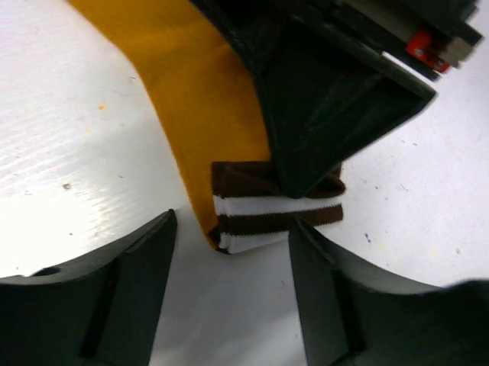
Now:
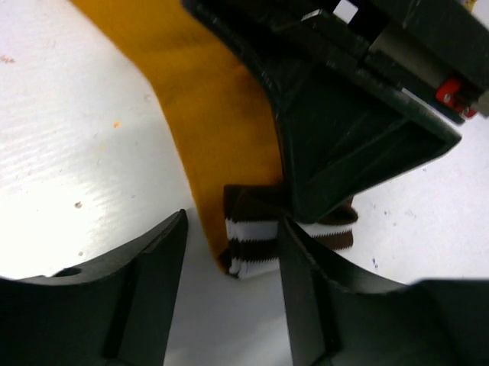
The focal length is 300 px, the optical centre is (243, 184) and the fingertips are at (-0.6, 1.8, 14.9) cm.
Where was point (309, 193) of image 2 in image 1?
[294, 162]
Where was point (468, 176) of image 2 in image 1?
[460, 149]
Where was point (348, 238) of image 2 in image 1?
[337, 212]
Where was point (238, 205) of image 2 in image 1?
[224, 180]
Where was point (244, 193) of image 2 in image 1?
[230, 168]
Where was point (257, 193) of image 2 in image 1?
[242, 167]
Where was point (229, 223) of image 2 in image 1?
[217, 199]
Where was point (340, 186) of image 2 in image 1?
[325, 156]
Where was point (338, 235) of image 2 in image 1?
[327, 208]
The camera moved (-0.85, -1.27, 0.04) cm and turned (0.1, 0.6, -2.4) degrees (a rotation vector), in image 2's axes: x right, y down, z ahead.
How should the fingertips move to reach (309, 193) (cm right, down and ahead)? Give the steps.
In image 1: (294, 162)
Lens distortion: small
Without the rotation = (294, 162) rotated by (-0.1, -0.6, 2.4) degrees = (292, 165)
Shift in y = 165 − 193 = -28 px
Pixels from centre = 165 − 184 = -19 px
Depth = (focal length × move down − pixels from centre × move ahead) ÷ shift = (300 × (-1.27) − (-19) × 0.04) ÷ (-28) = (-381 − (-0.76)) ÷ (-28) = -380.24 ÷ (-28) = 13.6 cm
Right of the camera = (x − centre x) × depth ÷ focal length = (309 − 243) × 13.6 ÷ 300 = 3.0 cm
Down from the camera = (y − centre y) × depth ÷ focal length = (193 − 184) × 13.6 ÷ 300 = 0.4 cm
Offset = (right, down, depth) − fingertips = (3.0, 0.4, 13.6) − (-0.6, 1.8, 14.9) = (3.6, -1.4, -1.3) cm
Between the fingers? no
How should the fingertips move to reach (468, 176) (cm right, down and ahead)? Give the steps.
In image 1: (460, 149)
Lens distortion: small
Without the rotation = (460, 149) rotated by (-0.1, -0.6, 2.4) degrees = (456, 159)
Shift in y = 159 − 176 = -17 px
Pixels from centre = 159 − 184 = -25 px
Depth = (focal length × move down − pixels from centre × move ahead) ÷ shift = (300 × (-1.27) − (-25) × 0.04) ÷ (-17) = (-381 − (-1)) ÷ (-17) = -380 ÷ (-17) = 22.4 cm
Right of the camera ≈ 17.1 cm
Down from the camera ≈ -0.6 cm
Offset = (right, down, depth) − fingertips = (17.1, -0.6, 22.4) − (-0.6, 1.8, 14.9) = (17.7, -2.4, 7.5) cm
Between the fingers? no
